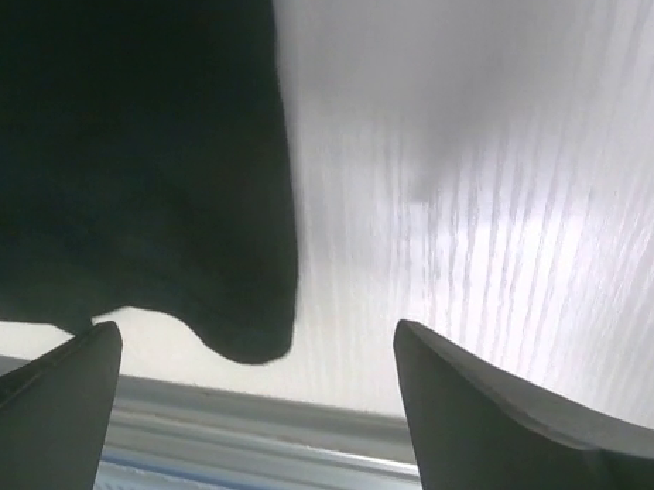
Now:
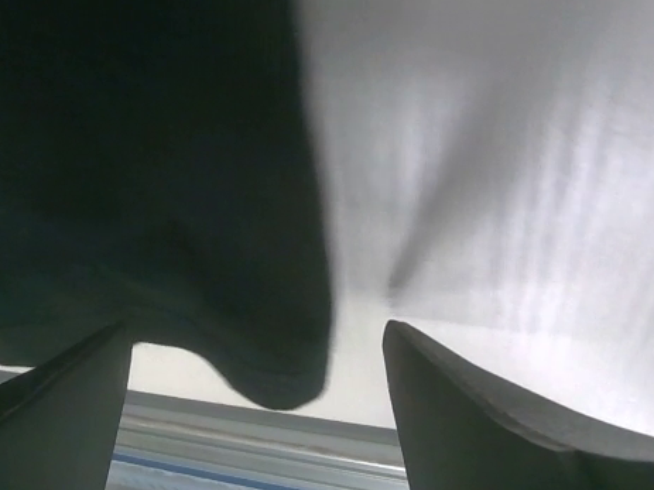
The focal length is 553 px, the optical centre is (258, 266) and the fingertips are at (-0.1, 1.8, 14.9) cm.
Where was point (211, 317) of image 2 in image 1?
[194, 271]
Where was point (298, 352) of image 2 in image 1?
[268, 306]
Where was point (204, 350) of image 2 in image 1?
[182, 313]
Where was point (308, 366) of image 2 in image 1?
[278, 319]
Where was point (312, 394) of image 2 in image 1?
[279, 352]
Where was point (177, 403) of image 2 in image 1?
[154, 388]
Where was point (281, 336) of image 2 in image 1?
[255, 289]
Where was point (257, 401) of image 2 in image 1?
[232, 359]
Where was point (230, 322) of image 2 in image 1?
[211, 275]
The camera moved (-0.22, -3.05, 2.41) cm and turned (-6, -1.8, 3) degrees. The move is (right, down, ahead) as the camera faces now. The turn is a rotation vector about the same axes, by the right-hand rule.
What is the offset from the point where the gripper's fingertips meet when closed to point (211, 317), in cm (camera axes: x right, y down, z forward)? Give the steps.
Same point in image 1: (194, 271)
Lens distortion: small
Without the rotation = (194, 271) rotated by (6, 1.8, -3) degrees = (210, 216)
Shift in y = 216 - 317 = -101 px
Pixels from centre = 216 - 266 = -50 px
Depth = (focal length × move down - pixels from centre × move ahead) / shift = (553 × (-3.05) - (-50) × 2.41) / (-101) = (-1686.65 - (-120.5)) / (-101) = -1566.15 / (-101) = 15.5 cm
Right of the camera = (x - centre x) × depth / focal length = (211 - 258) × 15.5 / 553 = -1.3 cm
Down from the camera = (y - centre y) × depth / focal length = (317 - 266) × 15.5 / 553 = 1.4 cm
Offset = (right, down, depth) - fingertips = (-1.3, 1.4, 15.5) - (-0.1, 1.8, 14.9) = (-1.2, -0.4, 0.6) cm
If I closed now, would that point be between the fingertips? maybe
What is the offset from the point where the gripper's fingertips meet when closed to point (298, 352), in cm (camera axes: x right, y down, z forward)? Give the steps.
Same point in image 1: (268, 306)
Lens distortion: small
Without the rotation = (268, 306) rotated by (6, 1.8, -3) degrees = (286, 247)
Shift in y = 247 - 352 = -105 px
Pixels from centre = 247 - 266 = -19 px
Depth = (focal length × move down - pixels from centre × move ahead) / shift = (553 × (-3.05) - (-19) × 2.41) / (-105) = (-1686.65 - (-45.79)) / (-105) = -1640.86 / (-105) = 15.6 cm
Right of the camera = (x - centre x) × depth / focal length = (298 - 258) × 15.6 / 553 = 1.1 cm
Down from the camera = (y - centre y) × depth / focal length = (352 - 266) × 15.6 / 553 = 2.4 cm
Offset = (right, down, depth) - fingertips = (1.1, 2.4, 15.6) - (-0.1, 1.8, 14.9) = (1.2, 0.6, 0.7) cm
If I closed now, would that point be between the fingertips? yes
